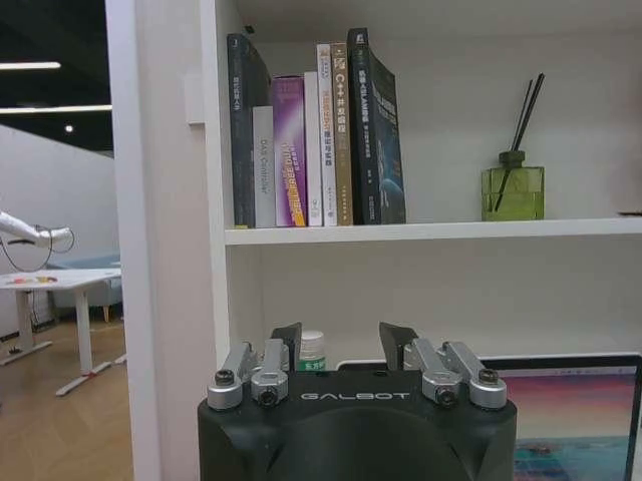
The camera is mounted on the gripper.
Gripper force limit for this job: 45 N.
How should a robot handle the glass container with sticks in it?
Grip gently and keep it upright

Compute the norm of the vector from the point at x=151, y=53 to the bottle located at x=312, y=350. In cm, please.
60.4 centimetres

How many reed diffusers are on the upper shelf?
There is one reed diffuser on the upper shelf.

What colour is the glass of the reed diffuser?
Green

Quick one: depth of the point at x=91, y=325 in cm?
449.0 centimetres

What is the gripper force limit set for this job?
45 N

Between the point at x=151, y=53 and the bottle located at x=312, y=350, what's closest to the camera?
the bottle located at x=312, y=350

